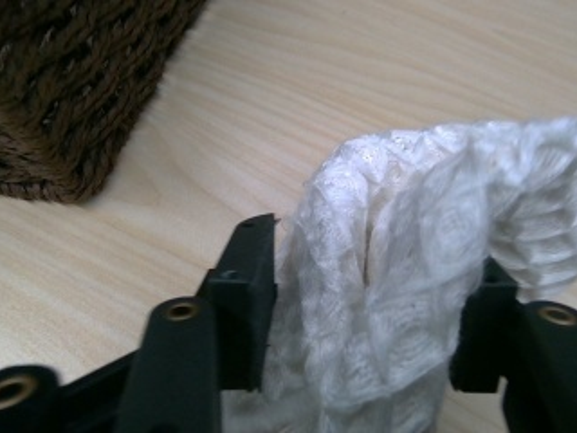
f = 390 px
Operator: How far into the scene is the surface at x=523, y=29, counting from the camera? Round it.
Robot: 22 cm
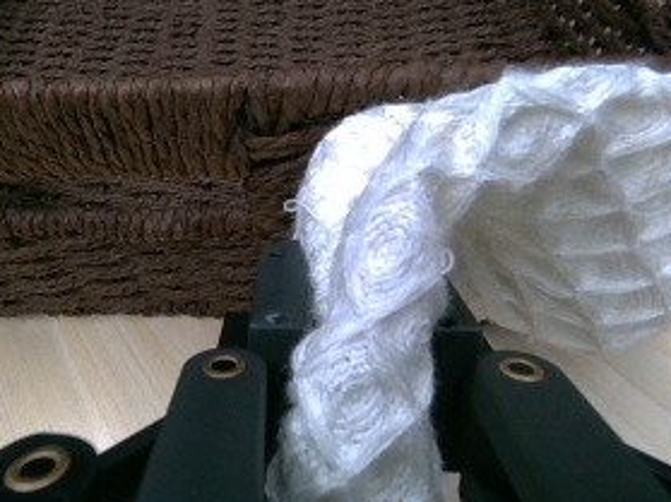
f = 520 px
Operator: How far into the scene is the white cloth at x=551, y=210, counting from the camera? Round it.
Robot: 9 cm
